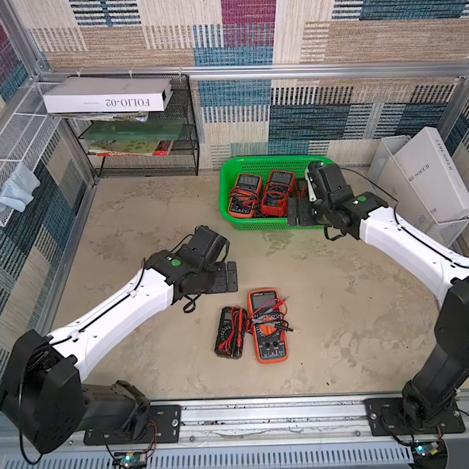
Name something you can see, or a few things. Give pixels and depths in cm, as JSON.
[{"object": "black multimeter with leads", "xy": [234, 321], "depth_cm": 85.4}, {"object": "books on shelf", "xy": [103, 137], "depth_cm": 94.2}, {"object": "black wire shelf rack", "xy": [165, 143], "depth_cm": 106.1}, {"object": "white box in holder", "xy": [426, 165], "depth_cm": 95.9}, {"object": "white folio box", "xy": [92, 93], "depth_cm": 81.6}]
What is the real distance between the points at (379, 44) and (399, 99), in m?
0.209
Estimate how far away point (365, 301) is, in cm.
93.4
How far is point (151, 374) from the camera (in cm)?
82.1
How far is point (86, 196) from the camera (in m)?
1.235
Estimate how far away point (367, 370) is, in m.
0.822
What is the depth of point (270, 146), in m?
1.201
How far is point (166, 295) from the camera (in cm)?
54.4
